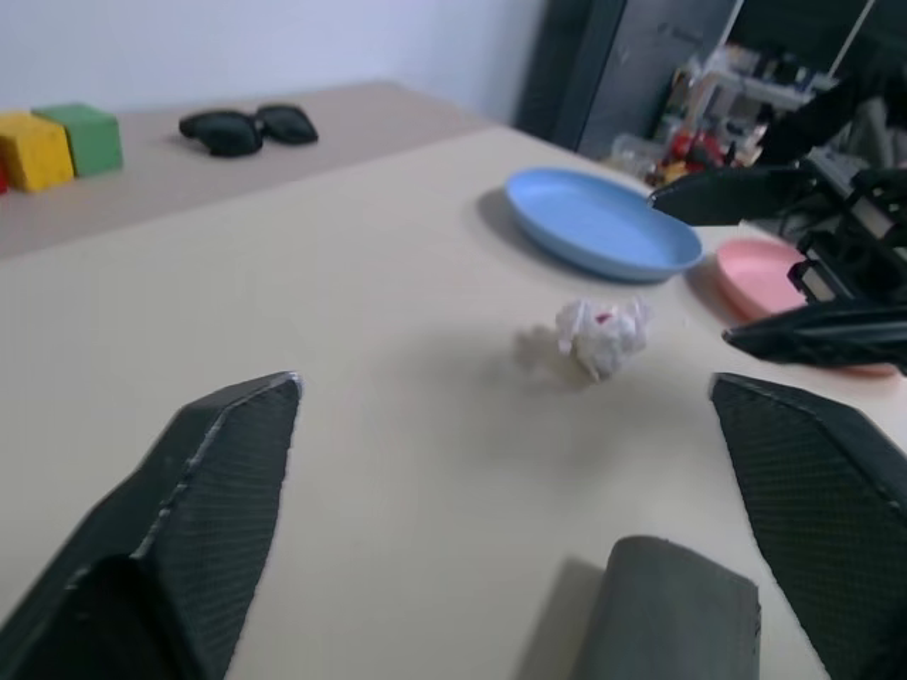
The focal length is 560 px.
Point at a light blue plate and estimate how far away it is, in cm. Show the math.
Location: (584, 218)
Endpoints: (506, 191), (698, 263)
Size in the image = √((698 − 506)² + (263 − 191)²) = 205 px
Real size ≈ 18.6 cm
Depth = focal length × real size / size in the image = 560 × 18.6 / 205 = 50.8 cm
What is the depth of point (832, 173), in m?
0.23
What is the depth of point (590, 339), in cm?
34.2
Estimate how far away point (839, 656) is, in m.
0.07
